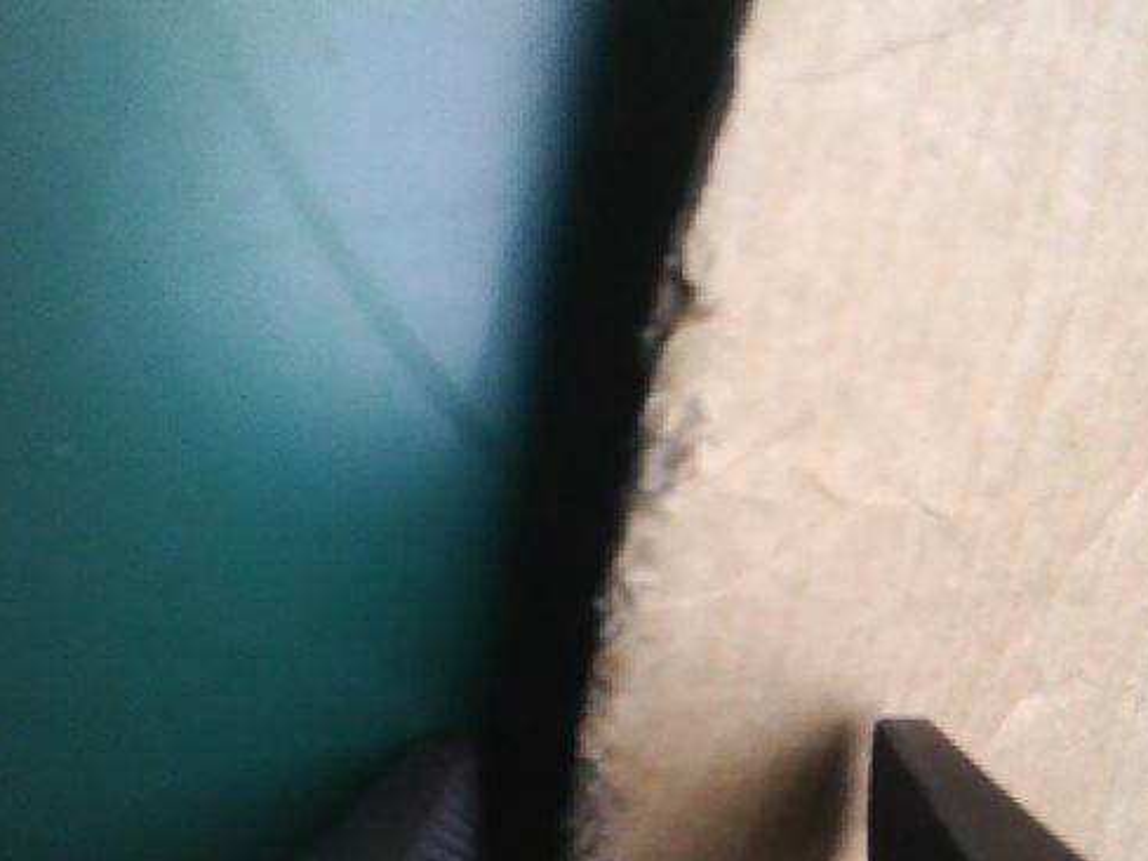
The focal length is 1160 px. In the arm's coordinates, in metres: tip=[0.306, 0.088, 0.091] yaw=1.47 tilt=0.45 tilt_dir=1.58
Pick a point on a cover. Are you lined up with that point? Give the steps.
Cover: at (151, 474)
Where the gripper would land: (676, 812)
Error right in the image ≈ -0.043 m
Error up in the image ≈ 0.040 m
Image right, in the arm's axes = (cos(yaw), sin(yaw)) = (cos(1.47), sin(1.47)) = (0.101, 0.995)
Image up, in the arm's axes = (-sin(yaw), cos(yaw)) = (-0.995, 0.101)
Move = error right × image right + error up × image up = -0.043 × (0.101, 0.995) + 0.040 × (-0.995, 0.101) = (-0.044, -0.039) m
Goal = tip + move = (0.306, 0.088) + (-0.044, -0.039) = (0.262, 0.049) m
Distance to move = √((-0.044)² + (-0.039)²) = 0.059 m
Lined up (within 0.02 m)? 0.059 ≥ 0.02, so no
